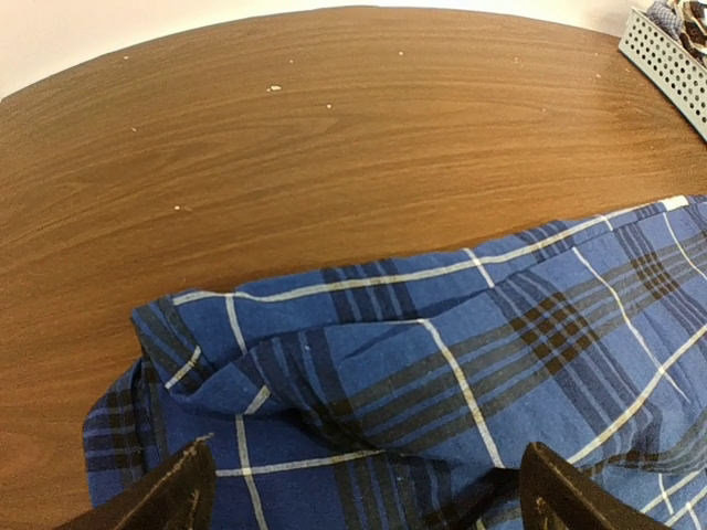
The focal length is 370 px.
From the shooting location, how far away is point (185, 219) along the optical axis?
22.1 centimetres

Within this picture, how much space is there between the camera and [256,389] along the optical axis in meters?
0.137

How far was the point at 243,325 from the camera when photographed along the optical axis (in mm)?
148

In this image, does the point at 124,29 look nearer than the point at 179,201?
No

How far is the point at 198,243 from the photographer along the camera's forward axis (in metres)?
0.213

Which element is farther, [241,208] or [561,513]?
[241,208]

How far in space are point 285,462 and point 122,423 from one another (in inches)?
3.17

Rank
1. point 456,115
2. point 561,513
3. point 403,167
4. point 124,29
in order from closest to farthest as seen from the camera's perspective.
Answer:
point 561,513, point 403,167, point 456,115, point 124,29

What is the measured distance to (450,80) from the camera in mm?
316

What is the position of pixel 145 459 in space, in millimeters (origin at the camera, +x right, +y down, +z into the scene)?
(-101, 85, 138)

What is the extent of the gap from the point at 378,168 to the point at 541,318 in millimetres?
149

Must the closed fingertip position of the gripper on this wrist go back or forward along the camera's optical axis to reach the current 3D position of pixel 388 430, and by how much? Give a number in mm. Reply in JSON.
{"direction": "forward", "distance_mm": 40}

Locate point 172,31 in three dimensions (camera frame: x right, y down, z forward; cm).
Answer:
(-24.1, -31.1, 36.0)

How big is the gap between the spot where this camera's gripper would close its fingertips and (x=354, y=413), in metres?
0.041

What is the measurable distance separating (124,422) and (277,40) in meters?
0.373

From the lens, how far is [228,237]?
21.7cm

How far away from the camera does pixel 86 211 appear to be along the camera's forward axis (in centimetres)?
21.8

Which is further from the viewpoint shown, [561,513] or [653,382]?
[653,382]

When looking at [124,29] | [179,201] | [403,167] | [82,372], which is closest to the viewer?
[82,372]

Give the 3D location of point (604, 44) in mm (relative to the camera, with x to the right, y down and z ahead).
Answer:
(406, -388, 448)

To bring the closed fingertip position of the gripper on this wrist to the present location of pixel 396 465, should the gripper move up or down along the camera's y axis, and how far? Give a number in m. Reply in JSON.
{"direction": "down", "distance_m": 0.031}

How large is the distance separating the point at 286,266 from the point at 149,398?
0.344 ft

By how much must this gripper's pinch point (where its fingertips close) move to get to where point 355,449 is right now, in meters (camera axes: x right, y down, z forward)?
(-0.004, 0.023, 0.056)

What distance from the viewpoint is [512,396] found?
0.140 metres

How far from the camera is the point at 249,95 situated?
0.283 m

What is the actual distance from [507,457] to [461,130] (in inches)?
9.64

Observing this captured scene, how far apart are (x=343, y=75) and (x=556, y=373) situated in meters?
0.294
